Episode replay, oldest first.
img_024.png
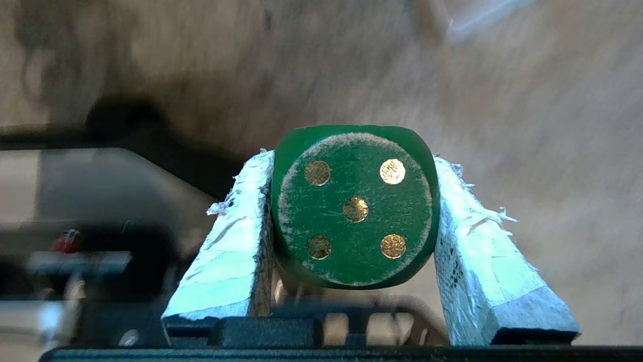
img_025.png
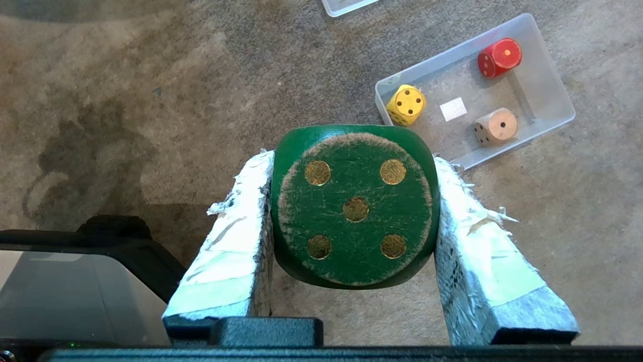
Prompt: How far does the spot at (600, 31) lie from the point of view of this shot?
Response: 57.0 cm

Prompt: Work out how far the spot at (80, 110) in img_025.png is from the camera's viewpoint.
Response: 57.3 cm

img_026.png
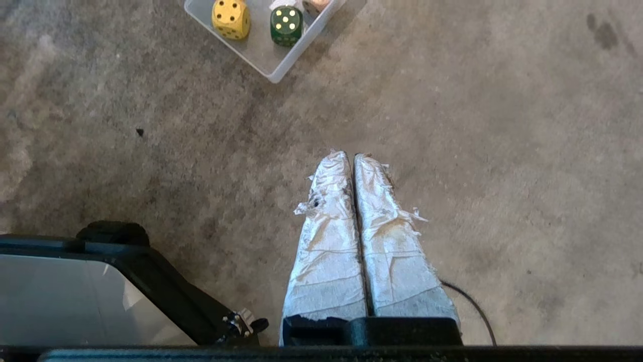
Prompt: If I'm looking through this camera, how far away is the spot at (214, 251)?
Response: 57.7 cm

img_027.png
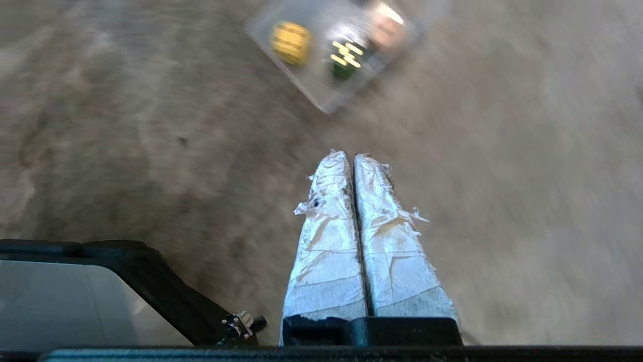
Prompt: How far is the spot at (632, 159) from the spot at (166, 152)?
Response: 86.0 cm

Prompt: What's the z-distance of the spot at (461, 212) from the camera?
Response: 58.4 cm

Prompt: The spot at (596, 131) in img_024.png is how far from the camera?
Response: 54.9 cm

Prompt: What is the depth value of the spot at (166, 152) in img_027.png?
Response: 57.8 cm

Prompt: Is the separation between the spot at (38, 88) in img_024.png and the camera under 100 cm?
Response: yes

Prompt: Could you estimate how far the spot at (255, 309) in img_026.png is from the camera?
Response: 57.8 cm

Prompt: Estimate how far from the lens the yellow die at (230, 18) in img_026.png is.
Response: 52.7 cm

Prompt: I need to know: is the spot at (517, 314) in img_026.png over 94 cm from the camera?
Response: no

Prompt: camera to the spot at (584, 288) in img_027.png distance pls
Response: 59.2 cm

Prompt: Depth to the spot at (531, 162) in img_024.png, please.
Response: 58.1 cm

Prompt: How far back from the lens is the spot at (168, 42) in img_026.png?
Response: 57.8 cm

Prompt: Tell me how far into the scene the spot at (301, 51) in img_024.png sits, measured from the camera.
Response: 50.5 cm

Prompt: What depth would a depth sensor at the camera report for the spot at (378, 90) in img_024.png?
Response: 52.8 cm

